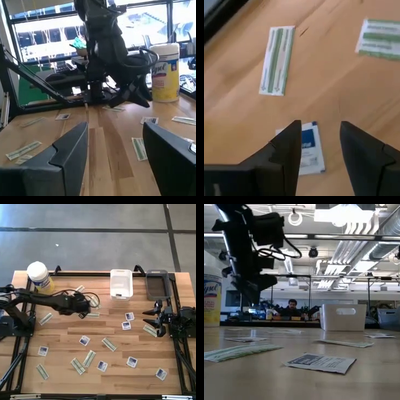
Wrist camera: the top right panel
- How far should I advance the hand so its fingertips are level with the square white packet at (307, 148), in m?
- Around 0.058 m
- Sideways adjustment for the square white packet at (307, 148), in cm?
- 1.0 cm left
